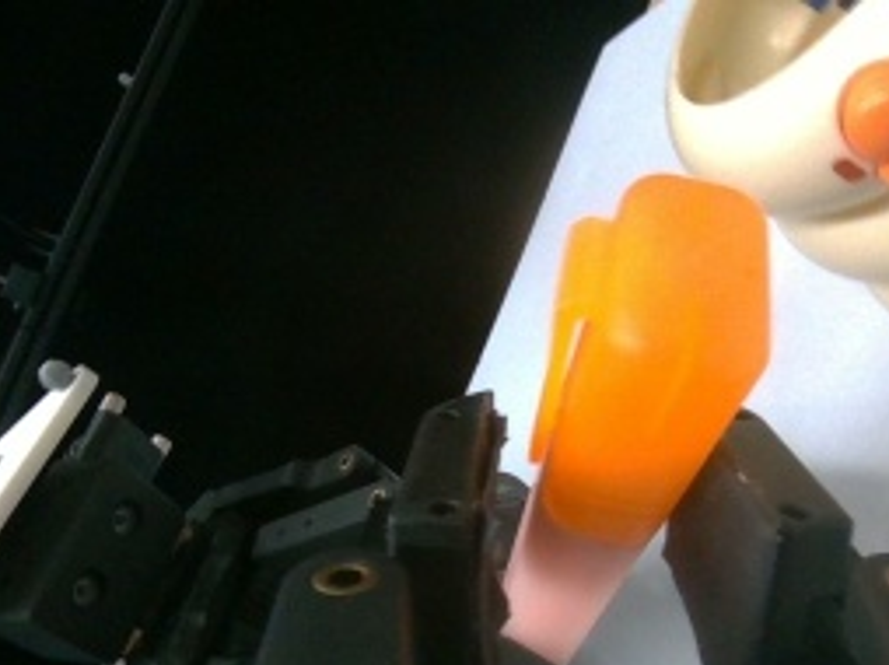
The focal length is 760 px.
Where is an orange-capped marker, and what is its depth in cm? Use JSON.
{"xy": [656, 358], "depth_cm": 7.2}
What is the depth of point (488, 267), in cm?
107.6
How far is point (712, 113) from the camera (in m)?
0.15
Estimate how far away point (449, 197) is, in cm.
105.2
